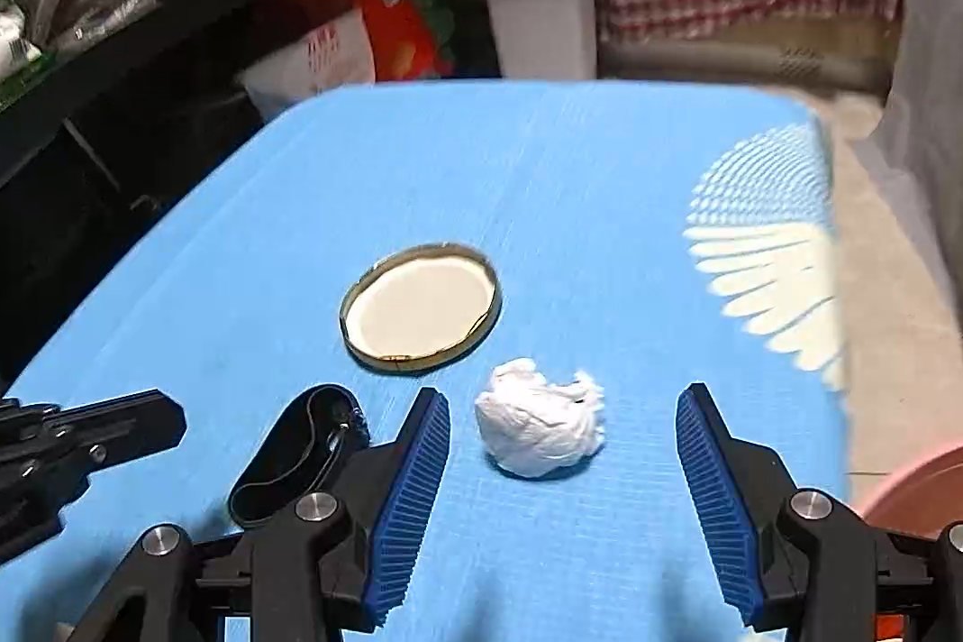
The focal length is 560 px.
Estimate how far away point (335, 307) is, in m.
0.266
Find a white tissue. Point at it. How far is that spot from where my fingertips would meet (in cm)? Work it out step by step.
Where the fingertips would meet: pixel (565, 419), depth ~ 12.9 cm
White tissue: pixel (539, 426), depth ~ 17.8 cm
Ahead = object depth - fingertip depth = 17.8 - 12.9 = 4.9 cm
Right of the fingertips ~ -0.8 cm
Down from the fingertips ~ 1.6 cm
Distance = sqrt(ahead**2 + right**2 + down**2) = sqrt(4.9**2 + (-0.8)**2 + 1.6**2) = 5.2 cm
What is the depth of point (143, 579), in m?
0.053
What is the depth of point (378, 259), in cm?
29.1
